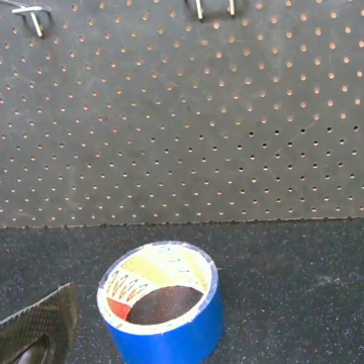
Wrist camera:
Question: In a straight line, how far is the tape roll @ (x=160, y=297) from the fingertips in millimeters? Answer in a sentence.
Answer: I'd put it at 215 mm.

